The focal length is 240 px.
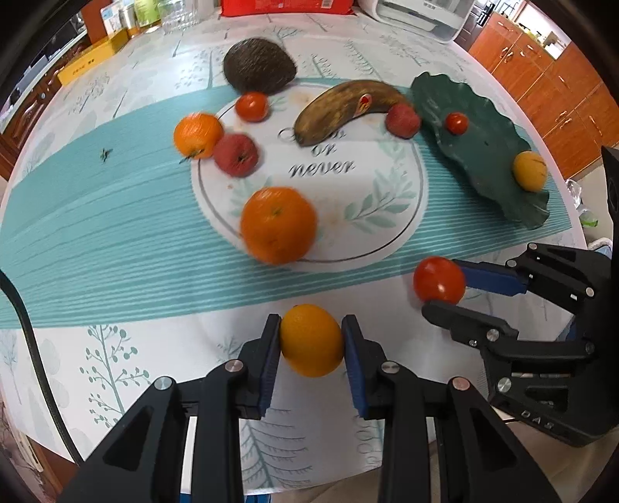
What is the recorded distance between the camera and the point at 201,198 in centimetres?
15.7

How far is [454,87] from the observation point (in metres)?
0.223

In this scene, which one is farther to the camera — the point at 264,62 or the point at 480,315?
the point at 264,62

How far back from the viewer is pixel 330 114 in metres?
0.160

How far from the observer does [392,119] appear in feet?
0.589

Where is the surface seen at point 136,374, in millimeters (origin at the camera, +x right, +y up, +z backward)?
(-119, -78, -120)

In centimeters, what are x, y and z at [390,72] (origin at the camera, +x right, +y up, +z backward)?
(11.4, 26.3, -23.6)

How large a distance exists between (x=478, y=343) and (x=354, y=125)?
201 mm

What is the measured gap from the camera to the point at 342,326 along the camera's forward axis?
4.58 inches

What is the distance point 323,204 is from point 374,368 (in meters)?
0.120

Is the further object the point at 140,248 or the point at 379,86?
the point at 379,86

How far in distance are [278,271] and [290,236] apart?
3.4 centimetres

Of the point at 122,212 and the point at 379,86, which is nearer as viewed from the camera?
the point at 122,212

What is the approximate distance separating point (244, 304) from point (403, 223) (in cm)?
13.0

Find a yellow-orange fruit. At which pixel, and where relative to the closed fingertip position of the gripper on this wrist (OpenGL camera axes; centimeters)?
[311,341], offset (0.2, 0.0, 3.1)

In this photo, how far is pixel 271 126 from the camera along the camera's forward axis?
18.1 cm

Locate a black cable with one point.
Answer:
(35, 348)

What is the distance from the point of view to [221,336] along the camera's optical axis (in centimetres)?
13.6

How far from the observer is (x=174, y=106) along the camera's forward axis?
17.8 cm
